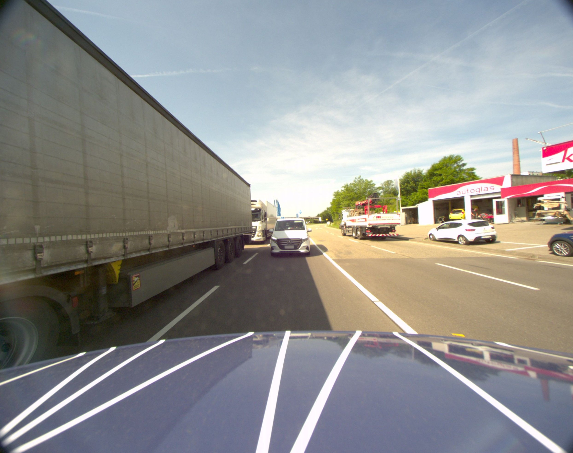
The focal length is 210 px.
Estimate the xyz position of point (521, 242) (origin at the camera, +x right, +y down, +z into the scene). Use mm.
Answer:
(12914, 911, 11439)

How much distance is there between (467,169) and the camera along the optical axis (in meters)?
33.0

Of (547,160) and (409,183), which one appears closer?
(547,160)

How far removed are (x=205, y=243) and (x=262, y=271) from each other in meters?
2.37

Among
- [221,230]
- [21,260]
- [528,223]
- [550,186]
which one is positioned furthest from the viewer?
[528,223]

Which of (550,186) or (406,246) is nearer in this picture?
(406,246)

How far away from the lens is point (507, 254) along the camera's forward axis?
889 centimetres

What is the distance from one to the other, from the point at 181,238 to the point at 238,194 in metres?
5.65

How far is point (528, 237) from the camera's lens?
502 inches

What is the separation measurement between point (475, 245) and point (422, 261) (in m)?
6.58

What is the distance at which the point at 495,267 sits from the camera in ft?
23.0

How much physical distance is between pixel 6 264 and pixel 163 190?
2547mm

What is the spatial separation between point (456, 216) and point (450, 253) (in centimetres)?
2025

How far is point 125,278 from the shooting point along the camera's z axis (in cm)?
391

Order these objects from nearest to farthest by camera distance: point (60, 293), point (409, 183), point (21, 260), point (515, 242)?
point (21, 260), point (60, 293), point (515, 242), point (409, 183)

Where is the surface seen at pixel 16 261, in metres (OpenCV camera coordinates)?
(-2.51, 0.32, 1.96)

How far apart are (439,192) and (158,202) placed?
31959mm

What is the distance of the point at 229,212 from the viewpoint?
8.51 m

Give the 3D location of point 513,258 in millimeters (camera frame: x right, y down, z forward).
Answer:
(9231, 1311, 8433)

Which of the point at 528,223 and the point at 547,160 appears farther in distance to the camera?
the point at 528,223

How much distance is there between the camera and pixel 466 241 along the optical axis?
471 inches

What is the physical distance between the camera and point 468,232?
11.8 metres

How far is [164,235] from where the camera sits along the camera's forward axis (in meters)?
4.18
